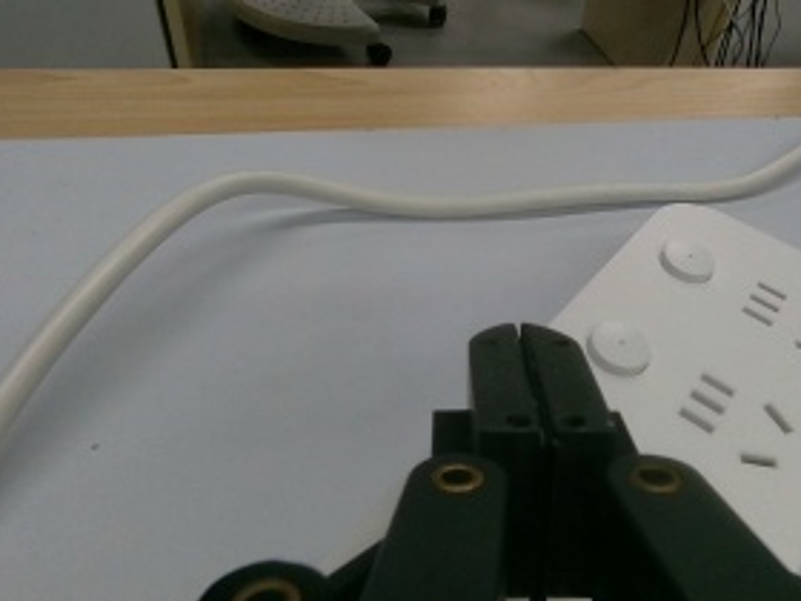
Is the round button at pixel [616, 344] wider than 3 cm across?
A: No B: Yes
A
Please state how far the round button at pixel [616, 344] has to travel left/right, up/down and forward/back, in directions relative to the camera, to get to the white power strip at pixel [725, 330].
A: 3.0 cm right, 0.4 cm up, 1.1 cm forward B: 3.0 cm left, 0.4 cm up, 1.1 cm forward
A
